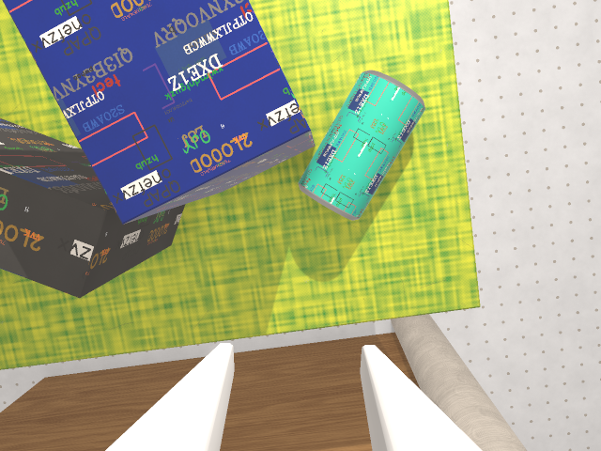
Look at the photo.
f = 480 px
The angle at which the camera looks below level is 82°.
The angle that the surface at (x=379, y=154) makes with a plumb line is 60°.
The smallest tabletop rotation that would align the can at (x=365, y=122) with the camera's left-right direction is 60°.
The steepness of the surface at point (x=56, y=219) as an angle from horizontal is 0°.
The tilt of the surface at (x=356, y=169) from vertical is 81°.
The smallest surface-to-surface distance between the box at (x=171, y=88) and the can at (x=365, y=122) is 0.004 m.
